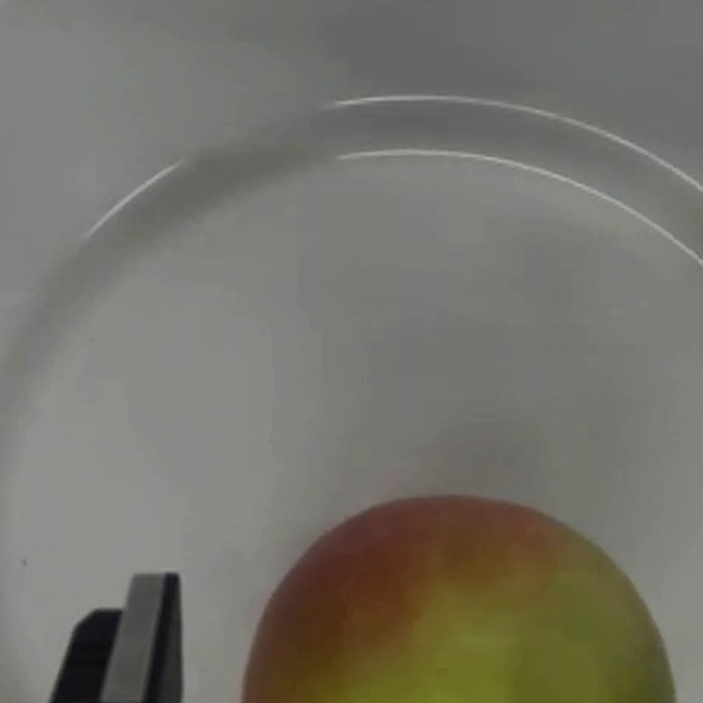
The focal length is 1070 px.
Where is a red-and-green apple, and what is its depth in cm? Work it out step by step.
Pixel: (461, 622)
Edges: (240, 689), (670, 672)
Apparent size = sqrt((670 - 240)^2 + (689 - 672)^2) = 430 px
Physical size ≈ 6.4 cm
Depth = focal length * physical size / apparent size = 1070 * 6.4 / 430 = 15.9 cm
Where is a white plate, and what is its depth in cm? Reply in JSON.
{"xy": [492, 11], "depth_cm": 19.7}
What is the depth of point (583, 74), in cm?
19.8
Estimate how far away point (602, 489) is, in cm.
21.2
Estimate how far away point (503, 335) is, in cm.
21.0
